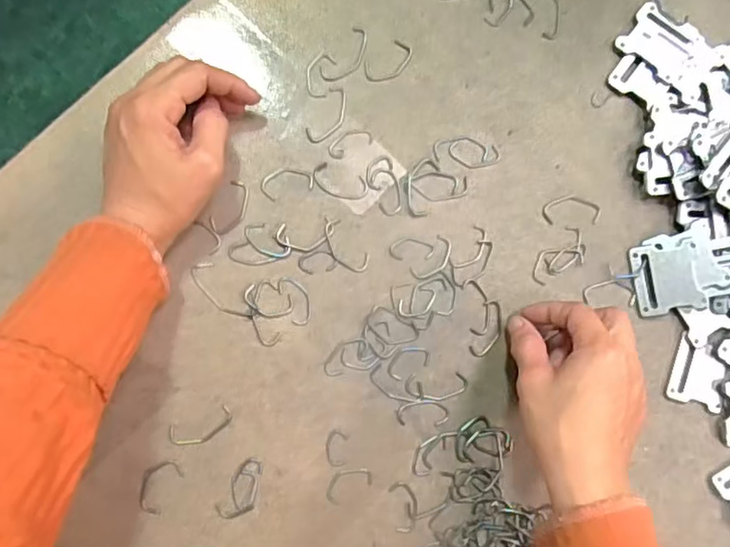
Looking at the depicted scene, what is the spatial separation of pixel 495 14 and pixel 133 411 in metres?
0.362

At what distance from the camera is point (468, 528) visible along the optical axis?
0.385m

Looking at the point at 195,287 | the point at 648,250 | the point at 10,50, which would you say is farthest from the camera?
the point at 10,50

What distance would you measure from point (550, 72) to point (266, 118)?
0.203 metres

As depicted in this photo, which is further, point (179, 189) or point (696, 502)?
point (696, 502)

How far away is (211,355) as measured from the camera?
36.8 centimetres

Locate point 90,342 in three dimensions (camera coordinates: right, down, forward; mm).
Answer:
(-132, 33, 276)

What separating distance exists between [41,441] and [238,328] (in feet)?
0.470

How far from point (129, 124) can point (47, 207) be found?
0.093 metres

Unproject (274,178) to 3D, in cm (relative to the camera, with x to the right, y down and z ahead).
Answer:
(-5.9, -6.2, 37.9)

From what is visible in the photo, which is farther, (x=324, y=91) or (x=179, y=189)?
(x=324, y=91)

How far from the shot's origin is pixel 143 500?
0.356 metres

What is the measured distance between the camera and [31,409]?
24.7cm

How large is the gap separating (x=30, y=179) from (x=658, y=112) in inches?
16.59

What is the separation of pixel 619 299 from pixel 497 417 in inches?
4.83

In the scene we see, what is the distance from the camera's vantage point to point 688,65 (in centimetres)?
41.3

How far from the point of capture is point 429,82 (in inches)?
15.63

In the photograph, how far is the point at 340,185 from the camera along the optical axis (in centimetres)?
38.4

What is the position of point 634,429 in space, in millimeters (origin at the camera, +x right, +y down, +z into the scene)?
(152, 88, 323)

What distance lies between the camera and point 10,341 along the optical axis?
0.258m

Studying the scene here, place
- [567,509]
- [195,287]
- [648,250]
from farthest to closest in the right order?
[648,250], [195,287], [567,509]

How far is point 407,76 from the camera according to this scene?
0.395 m
